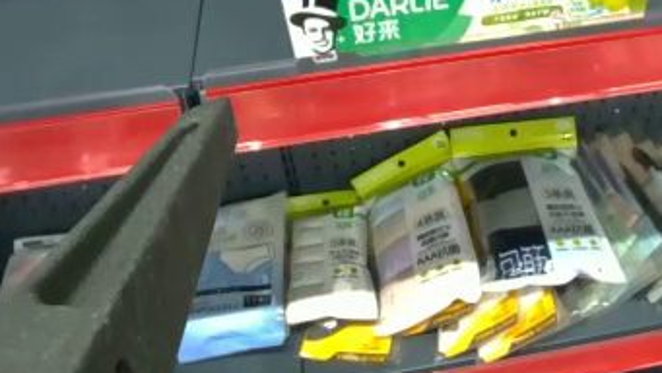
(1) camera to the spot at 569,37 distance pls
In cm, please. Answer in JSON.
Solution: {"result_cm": 38.0}
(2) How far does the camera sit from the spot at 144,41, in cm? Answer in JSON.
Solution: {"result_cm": 44.3}
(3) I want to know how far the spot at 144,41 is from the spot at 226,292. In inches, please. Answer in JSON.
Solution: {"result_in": 14.9}
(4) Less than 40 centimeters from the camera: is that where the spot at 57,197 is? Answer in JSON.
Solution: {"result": false}
